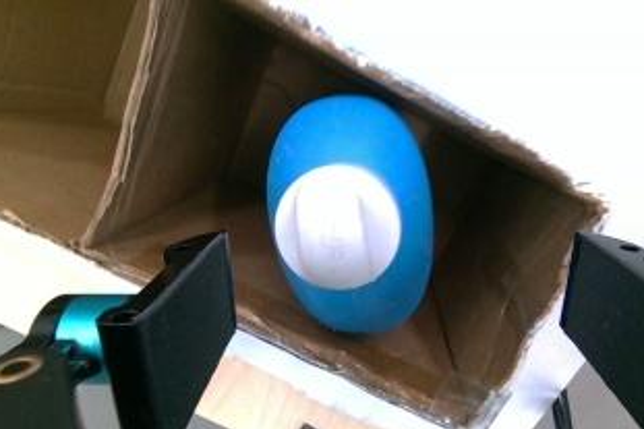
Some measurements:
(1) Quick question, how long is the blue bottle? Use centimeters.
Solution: 7.8
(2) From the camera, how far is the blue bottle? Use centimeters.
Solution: 10.7
